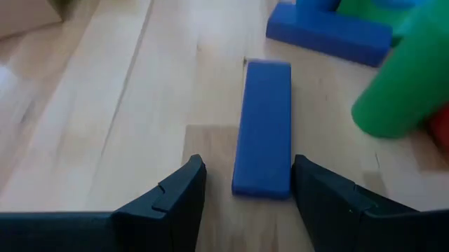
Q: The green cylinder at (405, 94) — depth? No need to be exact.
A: 4 inches.
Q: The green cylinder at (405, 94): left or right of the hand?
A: Right.
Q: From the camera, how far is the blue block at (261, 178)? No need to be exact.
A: 4 inches.
